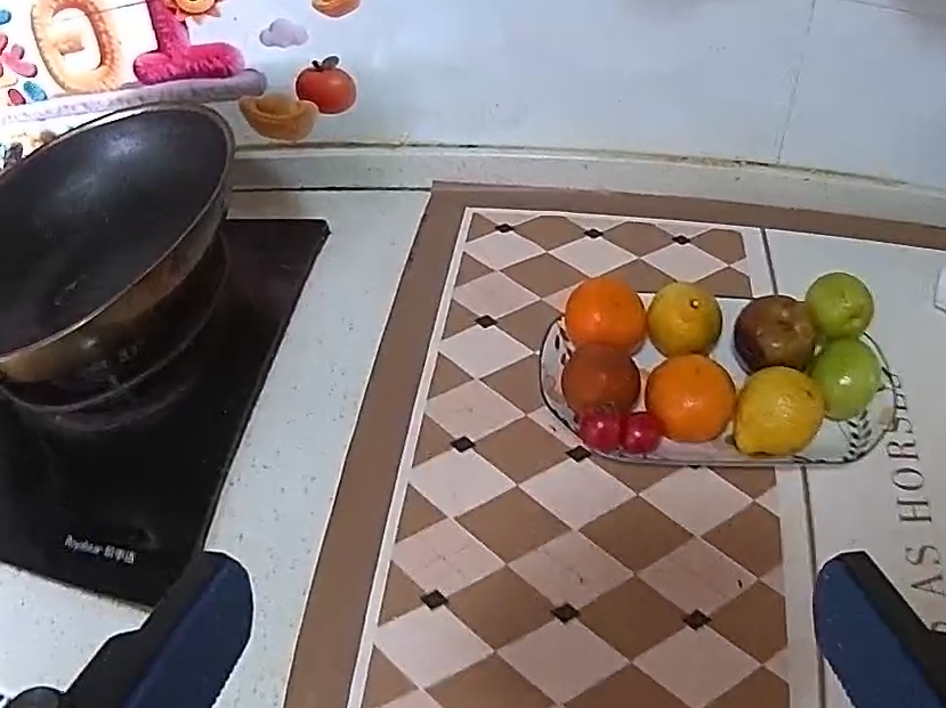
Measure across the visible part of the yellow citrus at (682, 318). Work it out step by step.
Physical span ≈ 5.5 cm
Opposite edges: (647, 321), (721, 316)
Apparent span = √((721 − 647)² + (321 − 316)²) = 74 px
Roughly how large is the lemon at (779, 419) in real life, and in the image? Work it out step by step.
Physical span ≈ 5.9 cm
Opposite edges: (779, 367), (779, 456)
Apparent span = 456 − 367 = 89 px
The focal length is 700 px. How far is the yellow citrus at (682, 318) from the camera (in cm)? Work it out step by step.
Distance from the camera = focal length × physical span / apparent span = 700 × 5.5 / 74 = 52.0 cm
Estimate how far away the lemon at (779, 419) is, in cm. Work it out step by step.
Distance from the camera = focal length × physical span / apparent span = 700 × 5.9 / 89 = 46.4 cm
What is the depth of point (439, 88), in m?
0.609
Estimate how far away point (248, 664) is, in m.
0.384
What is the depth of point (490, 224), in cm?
64.5
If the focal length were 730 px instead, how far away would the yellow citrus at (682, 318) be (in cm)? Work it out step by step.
Distance from the camera = focal length × physical span / apparent span = 730 × 5.5 / 74 = 54.3 cm
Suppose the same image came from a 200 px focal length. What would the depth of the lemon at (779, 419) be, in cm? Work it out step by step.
Distance from the camera = focal length × physical span / apparent span = 200 × 5.9 / 89 = 13.3 cm
